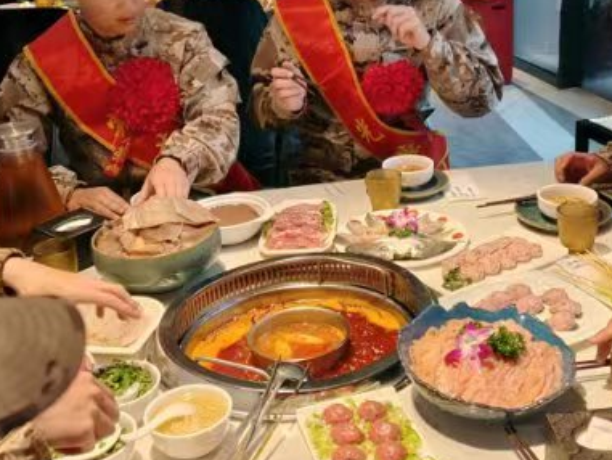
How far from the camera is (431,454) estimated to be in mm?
1419

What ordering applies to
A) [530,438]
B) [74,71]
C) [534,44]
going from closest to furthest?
[530,438], [74,71], [534,44]

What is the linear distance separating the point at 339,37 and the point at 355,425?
6.17 feet

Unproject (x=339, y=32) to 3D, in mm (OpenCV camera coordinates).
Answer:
(124, -714, 3070)

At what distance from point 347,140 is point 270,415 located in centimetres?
177

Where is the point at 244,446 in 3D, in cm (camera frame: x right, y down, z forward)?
(-10, 37, 146)

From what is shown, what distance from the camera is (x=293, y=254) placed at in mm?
2096

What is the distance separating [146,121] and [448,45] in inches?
41.8

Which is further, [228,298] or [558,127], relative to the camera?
[558,127]

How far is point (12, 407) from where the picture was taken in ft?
2.10

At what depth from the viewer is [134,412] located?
1.57m

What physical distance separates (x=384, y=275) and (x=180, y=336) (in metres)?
0.48

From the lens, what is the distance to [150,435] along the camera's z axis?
1500mm

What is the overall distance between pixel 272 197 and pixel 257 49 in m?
0.95

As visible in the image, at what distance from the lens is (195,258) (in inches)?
78.1

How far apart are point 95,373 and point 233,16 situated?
2.18 metres

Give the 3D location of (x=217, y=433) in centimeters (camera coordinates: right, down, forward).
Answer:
(-15, 34, 145)

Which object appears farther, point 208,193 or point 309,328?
point 208,193

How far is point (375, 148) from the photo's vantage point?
313 centimetres

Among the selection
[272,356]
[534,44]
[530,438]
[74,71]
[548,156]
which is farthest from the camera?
[534,44]

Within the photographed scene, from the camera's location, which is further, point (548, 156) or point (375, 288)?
point (548, 156)

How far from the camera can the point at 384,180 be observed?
2324mm

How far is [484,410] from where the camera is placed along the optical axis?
1.40m
